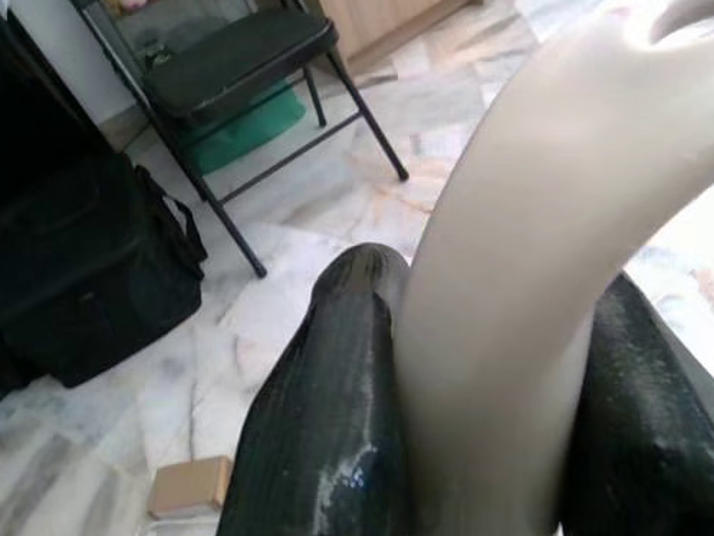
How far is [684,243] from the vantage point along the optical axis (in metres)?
0.99

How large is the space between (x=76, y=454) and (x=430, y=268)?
1.20m

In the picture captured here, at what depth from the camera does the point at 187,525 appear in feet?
2.99

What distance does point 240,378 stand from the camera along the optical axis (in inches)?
42.32

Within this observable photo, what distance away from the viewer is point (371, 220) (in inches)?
49.47

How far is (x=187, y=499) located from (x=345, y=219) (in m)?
0.65

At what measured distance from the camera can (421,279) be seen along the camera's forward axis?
0.205 feet

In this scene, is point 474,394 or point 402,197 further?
point 402,197

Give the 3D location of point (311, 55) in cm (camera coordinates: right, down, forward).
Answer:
(-8.6, -39.8, 106.8)

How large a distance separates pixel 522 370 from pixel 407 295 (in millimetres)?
15

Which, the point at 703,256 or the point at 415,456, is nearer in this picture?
the point at 415,456

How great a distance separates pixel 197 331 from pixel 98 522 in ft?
1.27

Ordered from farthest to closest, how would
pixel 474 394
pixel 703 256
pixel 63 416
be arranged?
pixel 63 416, pixel 703 256, pixel 474 394

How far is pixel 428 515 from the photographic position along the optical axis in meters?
0.07

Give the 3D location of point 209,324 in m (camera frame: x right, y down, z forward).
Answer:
(-0.307, 0.116, 1.200)

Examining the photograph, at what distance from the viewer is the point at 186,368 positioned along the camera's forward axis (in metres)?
1.14

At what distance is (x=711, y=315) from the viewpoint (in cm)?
89.2

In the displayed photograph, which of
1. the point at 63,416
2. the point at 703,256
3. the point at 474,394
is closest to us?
the point at 474,394

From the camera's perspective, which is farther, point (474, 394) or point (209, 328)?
point (209, 328)

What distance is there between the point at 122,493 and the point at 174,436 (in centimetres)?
12.1

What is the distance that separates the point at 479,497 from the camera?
64mm

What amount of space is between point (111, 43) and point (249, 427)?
4.105ft

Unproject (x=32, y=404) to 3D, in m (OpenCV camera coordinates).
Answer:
(-0.675, 0.284, 1.207)
